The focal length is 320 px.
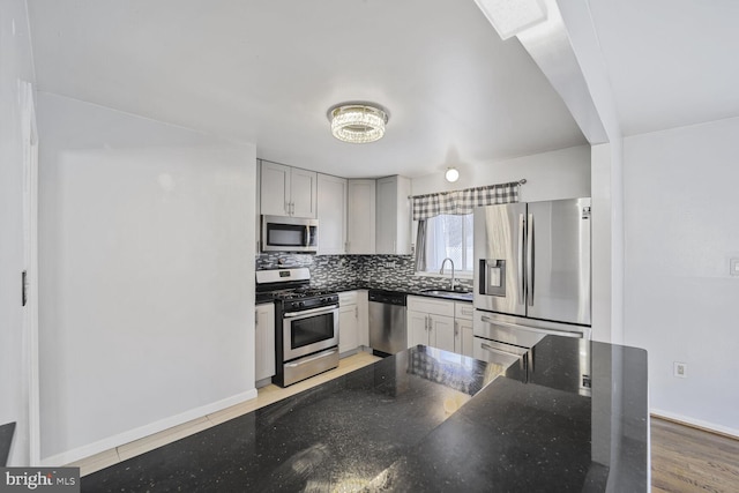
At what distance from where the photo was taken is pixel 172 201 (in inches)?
97.3

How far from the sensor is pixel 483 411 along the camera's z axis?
2.72 ft

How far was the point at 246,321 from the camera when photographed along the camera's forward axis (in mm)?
2938

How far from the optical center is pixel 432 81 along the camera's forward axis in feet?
5.90

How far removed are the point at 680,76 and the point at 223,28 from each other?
8.01 ft

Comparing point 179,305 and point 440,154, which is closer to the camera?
point 179,305

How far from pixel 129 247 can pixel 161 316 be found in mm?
553

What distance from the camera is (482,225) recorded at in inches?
122

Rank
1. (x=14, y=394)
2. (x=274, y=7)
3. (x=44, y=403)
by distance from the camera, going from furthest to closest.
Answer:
(x=44, y=403)
(x=274, y=7)
(x=14, y=394)

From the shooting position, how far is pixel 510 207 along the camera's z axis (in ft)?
9.48

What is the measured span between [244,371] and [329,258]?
6.41 ft

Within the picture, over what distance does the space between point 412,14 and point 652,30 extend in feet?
3.69

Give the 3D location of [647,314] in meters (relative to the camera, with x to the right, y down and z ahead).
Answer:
(2.32, 0.57, 2.67)

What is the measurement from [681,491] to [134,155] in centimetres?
405

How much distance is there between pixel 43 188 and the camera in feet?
6.42

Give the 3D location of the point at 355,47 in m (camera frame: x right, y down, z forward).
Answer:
(-0.07, -0.94, 1.51)

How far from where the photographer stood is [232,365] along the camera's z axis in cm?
282

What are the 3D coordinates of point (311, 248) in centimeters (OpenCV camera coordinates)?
(-70, 3, 385)

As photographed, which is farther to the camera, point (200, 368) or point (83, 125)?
point (200, 368)

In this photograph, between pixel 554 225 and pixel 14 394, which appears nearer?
pixel 14 394

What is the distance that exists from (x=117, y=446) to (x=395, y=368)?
2205 millimetres

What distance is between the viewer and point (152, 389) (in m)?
2.36

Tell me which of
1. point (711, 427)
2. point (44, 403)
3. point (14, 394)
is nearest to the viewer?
point (14, 394)
